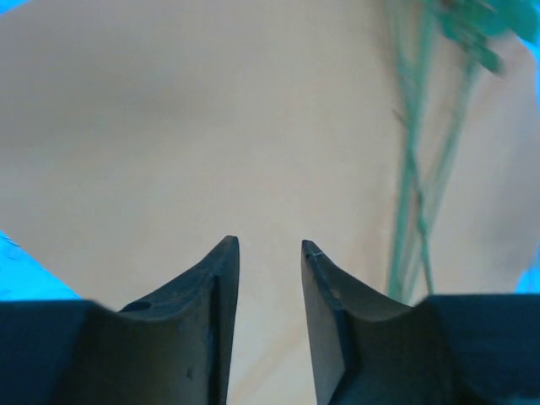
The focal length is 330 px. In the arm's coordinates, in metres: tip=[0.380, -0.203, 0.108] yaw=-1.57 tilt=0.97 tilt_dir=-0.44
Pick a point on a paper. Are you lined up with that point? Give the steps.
Paper: at (211, 134)
Spot straight below the gripper: (198, 226)
Offset right in the picture ≈ 0.009 m
Offset up in the picture ≈ 0.065 m
Picture right, in the arm's axes = (cos(yaw), sin(yaw)) = (cos(-1.57), sin(-1.57)) = (0.001, -1.000)
Picture up, in the arm's axes = (-sin(yaw), cos(yaw)) = (1.000, 0.001)
Move = offset right × picture right + offset up × picture up = 0.009 × (0.001, -1.000) + 0.065 × (1.000, 0.001) = (0.065, -0.009) m
Goal = tip + move = (0.380, -0.203) + (0.065, -0.009) = (0.445, -0.212) m
Distance to move = √(0.065² + (-0.009)²) = 0.066 m
Lined up (within 0.02 m)? 0.066 ≥ 0.02, so no
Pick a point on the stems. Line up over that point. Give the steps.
Stems: at (405, 195)
Spot straight below the gripper: (198, 226)
Offset right in the picture ≈ 0.220 m
Offset up in the picture ≈ 0.022 m
Picture right, in the arm's axes = (cos(yaw), sin(yaw)) = (cos(-1.57), sin(-1.57)) = (0.001, -1.000)
Picture up, in the arm's axes = (-sin(yaw), cos(yaw)) = (1.000, 0.001)
Move = offset right × picture right + offset up × picture up = 0.220 × (0.001, -1.000) + 0.022 × (1.000, 0.001) = (0.022, -0.220) m
Goal = tip + move = (0.380, -0.203) + (0.022, -0.220) = (0.402, -0.423) m
Distance to move = √(0.022² + (-0.220)²) = 0.221 m
Lined up before the move (within 0.02 m)? 0.221 ≥ 0.02, so no
